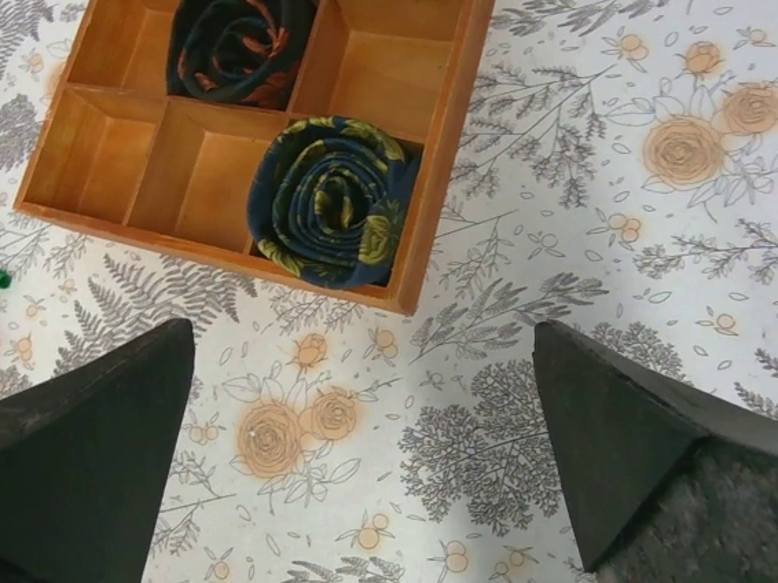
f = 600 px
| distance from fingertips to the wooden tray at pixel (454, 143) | 214 mm |
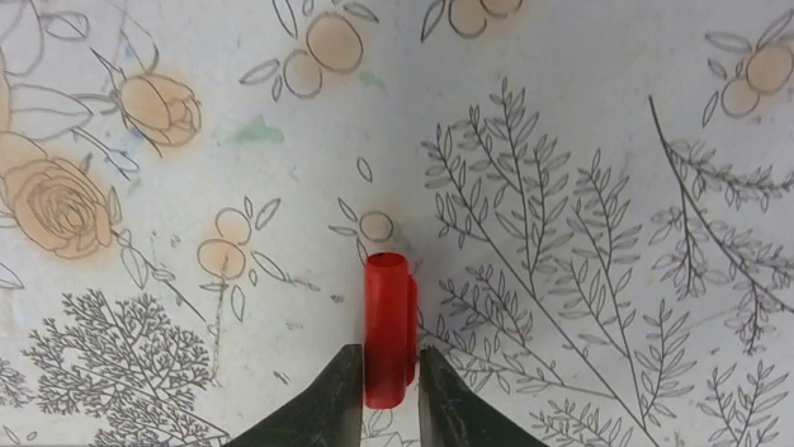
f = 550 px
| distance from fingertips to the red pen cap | 14 mm |
